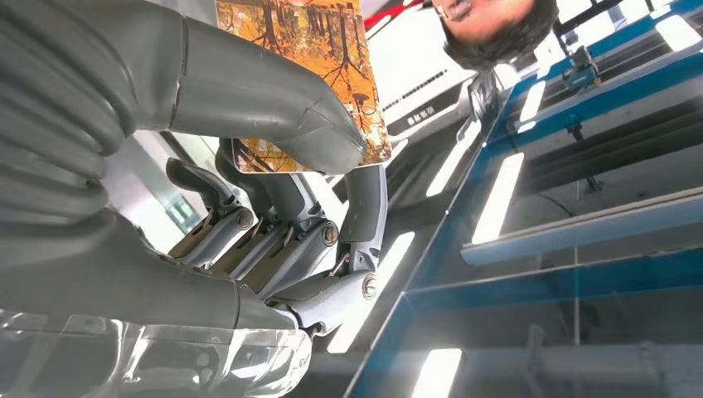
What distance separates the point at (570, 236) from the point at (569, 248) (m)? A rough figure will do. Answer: 0.1
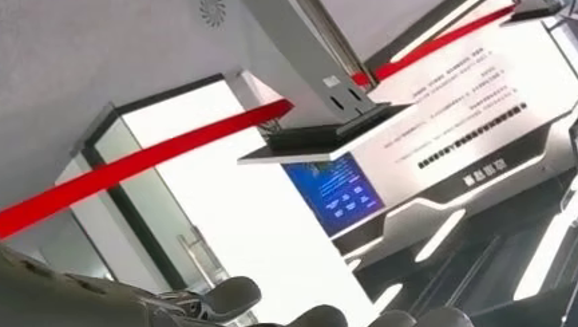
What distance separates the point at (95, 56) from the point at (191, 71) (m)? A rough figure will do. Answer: 1.1
